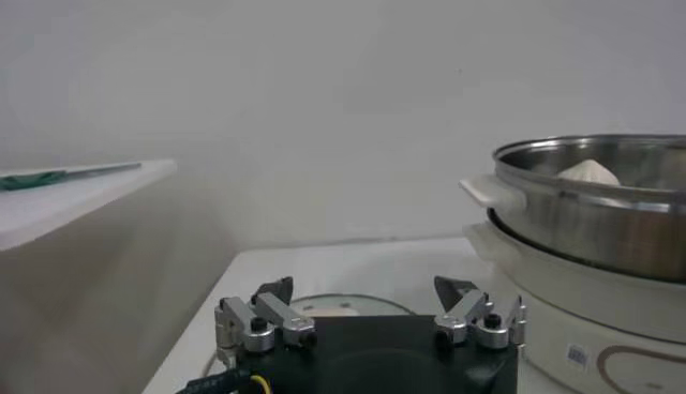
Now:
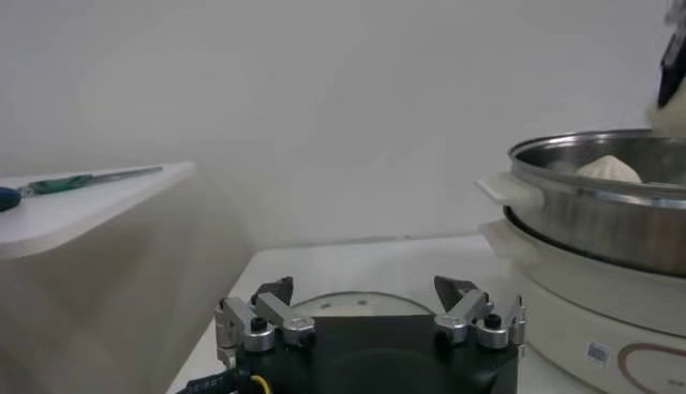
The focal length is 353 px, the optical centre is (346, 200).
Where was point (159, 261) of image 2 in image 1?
[137, 262]
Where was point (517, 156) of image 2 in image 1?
[500, 159]
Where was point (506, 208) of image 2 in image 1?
[490, 210]
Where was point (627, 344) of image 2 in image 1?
[607, 346]
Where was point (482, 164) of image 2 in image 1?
[467, 167]
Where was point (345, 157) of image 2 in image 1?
[330, 158]
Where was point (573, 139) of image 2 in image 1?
[556, 143]
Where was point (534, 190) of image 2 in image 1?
[517, 192]
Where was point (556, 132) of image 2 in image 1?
[539, 136]
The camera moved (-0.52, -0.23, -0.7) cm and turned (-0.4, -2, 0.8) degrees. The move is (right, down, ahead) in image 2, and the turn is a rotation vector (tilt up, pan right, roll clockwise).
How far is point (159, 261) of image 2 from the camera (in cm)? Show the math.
In image 1: (137, 262)
Lens distortion: small
Corrected for the turn = (137, 262) rotated by (0.4, 2, -0.8) degrees = (154, 261)
Disparity in x = 154 - 159 = -5 px, too small to triangulate
Depth ~ 77.5 cm
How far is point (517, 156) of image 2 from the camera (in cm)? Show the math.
In image 1: (500, 159)
Lens distortion: small
Corrected for the turn = (500, 159) rotated by (0.4, 2, -0.8) degrees = (514, 154)
Disparity in x = 514 - 517 = -3 px, too small to triangulate
Depth ~ 43.6 cm
